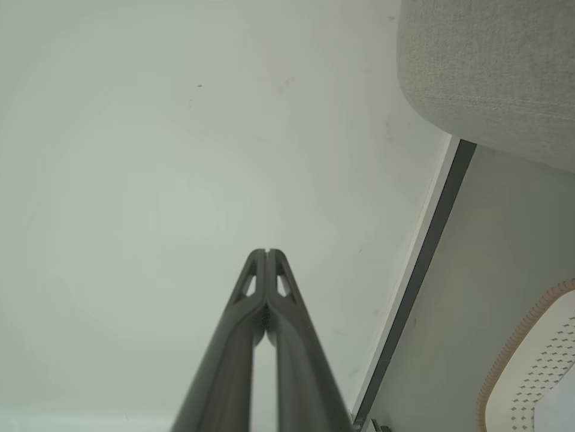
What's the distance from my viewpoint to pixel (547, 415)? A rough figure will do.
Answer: 0.38 m
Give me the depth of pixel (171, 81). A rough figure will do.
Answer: 0.56 m
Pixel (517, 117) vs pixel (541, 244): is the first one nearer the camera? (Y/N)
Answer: Y
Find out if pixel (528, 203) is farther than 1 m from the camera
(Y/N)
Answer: N
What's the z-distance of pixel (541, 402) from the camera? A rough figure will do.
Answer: 0.38 m
